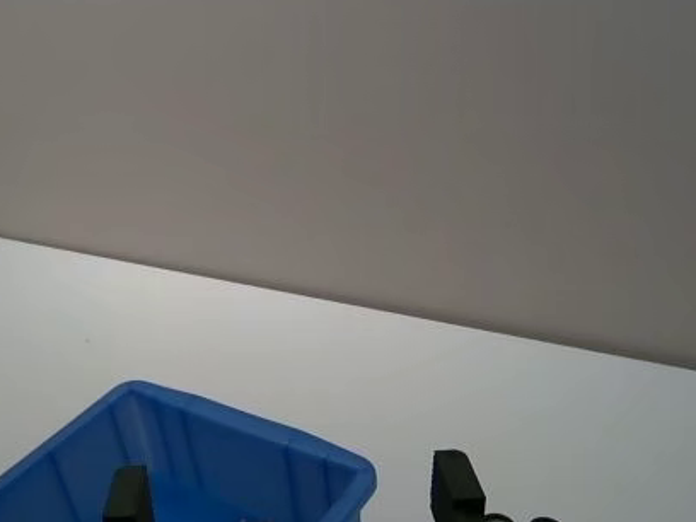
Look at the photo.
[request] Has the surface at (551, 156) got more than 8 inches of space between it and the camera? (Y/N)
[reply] Y
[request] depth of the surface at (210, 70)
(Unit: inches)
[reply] 22.9 inches
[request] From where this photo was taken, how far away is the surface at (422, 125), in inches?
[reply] 20.5 inches
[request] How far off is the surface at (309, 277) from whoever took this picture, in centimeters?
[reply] 63.5 centimeters
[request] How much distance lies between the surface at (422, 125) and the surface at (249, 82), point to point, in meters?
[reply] 0.154 meters
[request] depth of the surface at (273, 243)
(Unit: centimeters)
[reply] 63.7 centimeters
